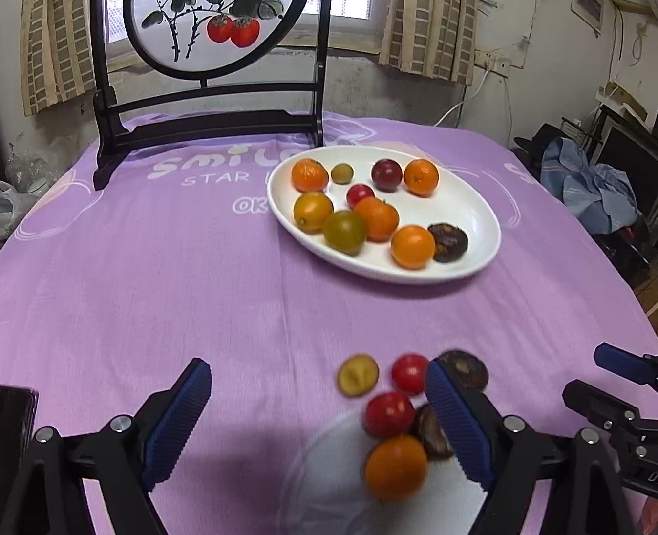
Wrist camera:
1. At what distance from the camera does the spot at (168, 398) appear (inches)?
3.1 in
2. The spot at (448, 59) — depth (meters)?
0.751 m
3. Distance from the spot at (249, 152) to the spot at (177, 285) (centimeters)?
26.0 cm
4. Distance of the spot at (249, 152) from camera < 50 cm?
yes
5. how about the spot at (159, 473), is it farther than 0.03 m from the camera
yes
